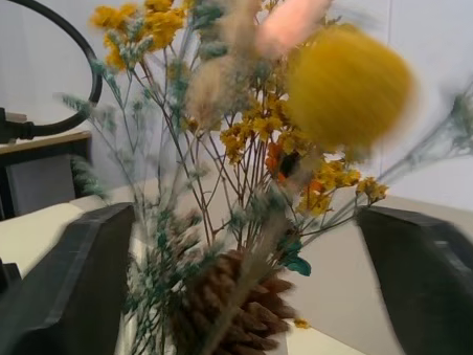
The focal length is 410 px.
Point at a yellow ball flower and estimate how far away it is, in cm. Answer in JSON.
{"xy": [351, 84], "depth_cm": 9.8}
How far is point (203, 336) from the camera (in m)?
0.14
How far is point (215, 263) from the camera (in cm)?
14.2
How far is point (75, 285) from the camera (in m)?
0.07
